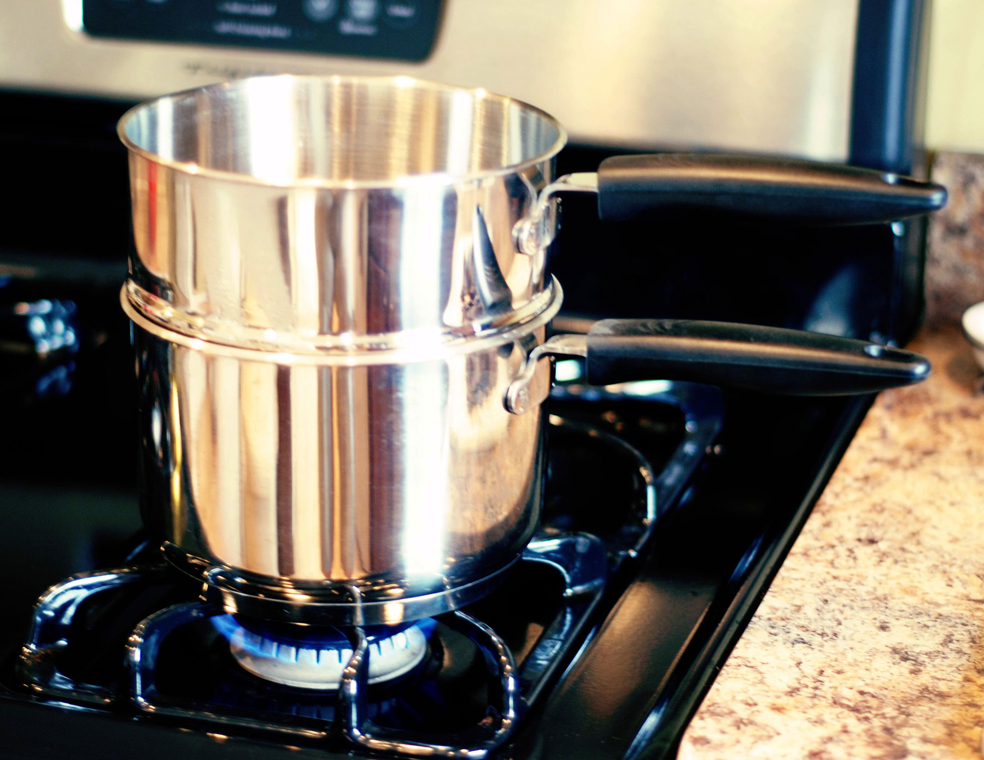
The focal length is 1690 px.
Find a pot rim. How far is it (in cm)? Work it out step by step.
Location: (344, 184)
Edge pixels: (116, 133), (565, 141)
Size in pixels = sqrt((565 - 116)**2 + (141 - 133)**2) = 449 px
True size ~ 15.8 cm
Distance = focal length * true size / size in pixels = 1690 * 15.8 / 449 = 59.5 cm
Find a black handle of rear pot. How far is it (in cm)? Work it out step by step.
Location: (757, 189)
Edge pixels: (598, 180), (944, 198)
Size in pixels = sqrt((944 - 598)**2 + (198 - 180)**2) = 346 px
True size ~ 13.4 cm
Distance = focal length * true size / size in pixels = 1690 * 13.4 / 346 = 65.5 cm
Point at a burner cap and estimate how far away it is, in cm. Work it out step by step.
Location: (321, 654)
Edge pixels: (230, 650), (425, 654)
Size in pixels = sqrt((425 - 230)**2 + (654 - 650)**2) = 195 px
True size ~ 7.8 cm
Distance = focal length * true size / size in pixels = 1690 * 7.8 / 195 = 67.6 cm
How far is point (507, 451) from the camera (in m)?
0.660
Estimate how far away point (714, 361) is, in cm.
63.6
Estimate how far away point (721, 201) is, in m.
0.658
